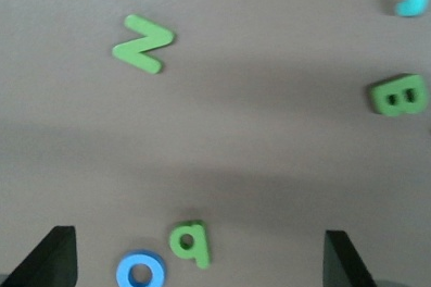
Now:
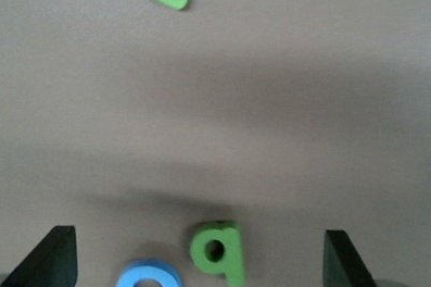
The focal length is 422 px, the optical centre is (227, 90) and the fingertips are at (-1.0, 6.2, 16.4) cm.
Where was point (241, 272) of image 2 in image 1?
[206, 256]
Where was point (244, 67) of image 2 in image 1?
[203, 110]
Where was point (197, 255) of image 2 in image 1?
[174, 245]
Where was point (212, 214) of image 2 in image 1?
[185, 216]
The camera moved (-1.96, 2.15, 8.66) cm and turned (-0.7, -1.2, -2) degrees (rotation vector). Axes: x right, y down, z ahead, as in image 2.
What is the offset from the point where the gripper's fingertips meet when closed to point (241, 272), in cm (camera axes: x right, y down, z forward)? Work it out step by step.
In image 1: (206, 256)
Lens distortion: small
With the camera's turn undone = (206, 256) rotated by (0.7, 1.2, 2) degrees = (209, 249)
Disparity in x = 209 - 241 = -32 px
Pixels from centre = 209 - 227 = -18 px
Depth = (focal length * move right - pixels from centre * move ahead) / disparity = (422 * (-1.96) - (-18) * 8.66) / (-32) = (-827.12 - (-155.88)) / (-32) = -671.24 / (-32) = 21.0 cm
Right of the camera = (x - centre x) * depth / focal length = (241 - 227) * 21.0 / 422 = 0.7 cm
Down from the camera = (y - centre y) * depth / focal length = (272 - 90) * 21.0 / 422 = 9.1 cm
Offset = (right, down, depth) - fingertips = (0.7, 9.1, 21.0) - (-1.0, 6.2, 16.4) = (1.7, 2.9, 4.6) cm
Between the fingers? no
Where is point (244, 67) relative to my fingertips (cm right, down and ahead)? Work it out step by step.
In image 1: (203, 110)
Lens distortion: small
With the camera's turn undone = (203, 110) rotated by (0.7, 1.2, 2) degrees = (211, 104)
Disparity in y = 104 - 67 = 37 px
Pixels from centre = 104 - 90 = 14 px
Depth = (focal length * move down - pixels from centre * move ahead) / disparity = (422 * 2.15 - 14 * 8.66) / 37 = (907.3 - 121.24) / 37 = 786.06 / 37 = 21.2 cm
Right of the camera = (x - centre x) * depth / focal length = (244 - 227) * 21.2 / 422 = 0.9 cm
Down from the camera = (y - centre y) * depth / focal length = (67 - 90) * 21.2 / 422 = -1.2 cm
Offset = (right, down, depth) - fingertips = (0.9, -1.2, 21.2) - (-1.0, 6.2, 16.4) = (1.9, -7.4, 4.8) cm
Between the fingers? no
